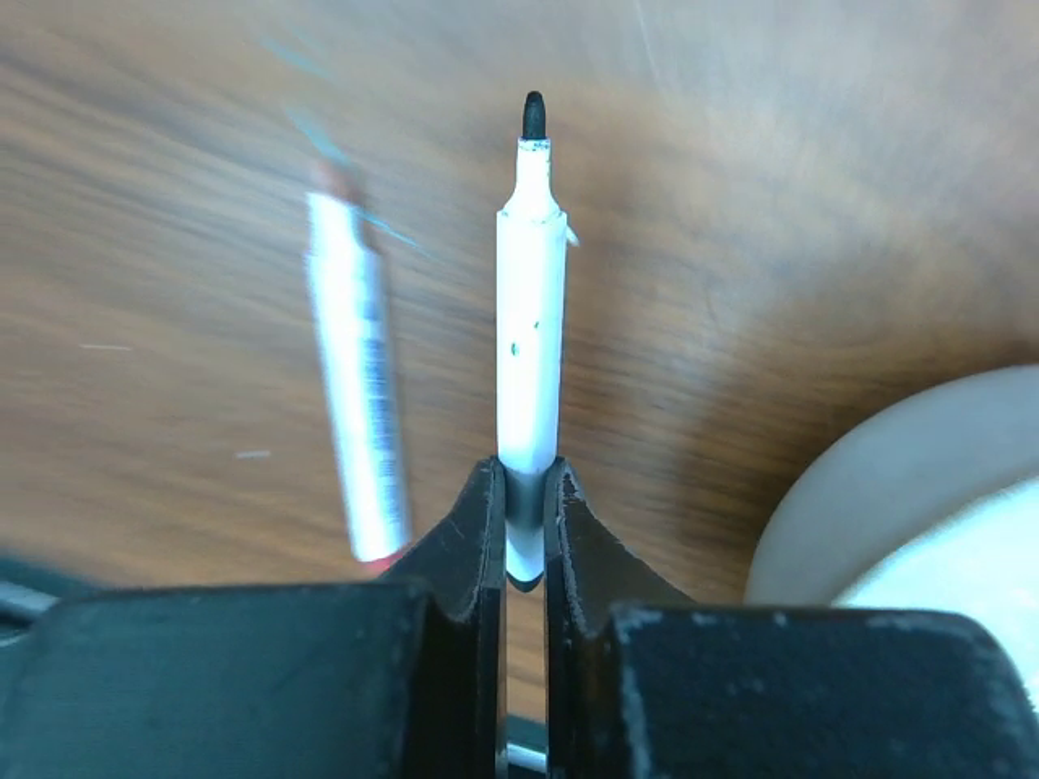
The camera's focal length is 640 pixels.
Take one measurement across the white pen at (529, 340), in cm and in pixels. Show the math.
Physical size ≈ 1.2 cm
Endpoints: (497, 340), (560, 340)
Size in the image = 560 − 497 = 63 px
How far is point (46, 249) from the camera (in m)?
0.169
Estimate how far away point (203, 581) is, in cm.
21.1
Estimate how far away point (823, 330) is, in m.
0.160
